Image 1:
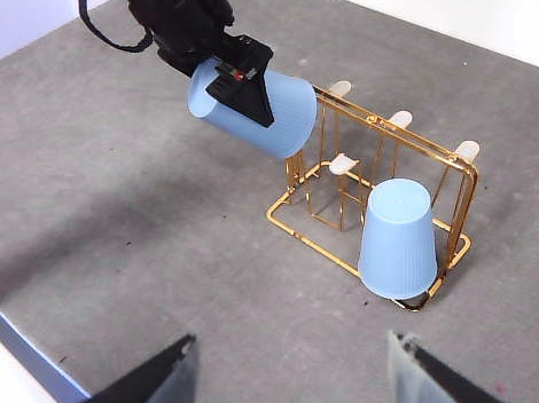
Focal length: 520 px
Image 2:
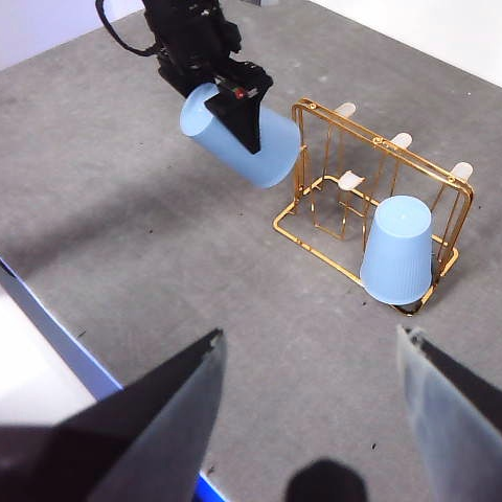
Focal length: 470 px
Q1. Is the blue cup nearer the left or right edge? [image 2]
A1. right

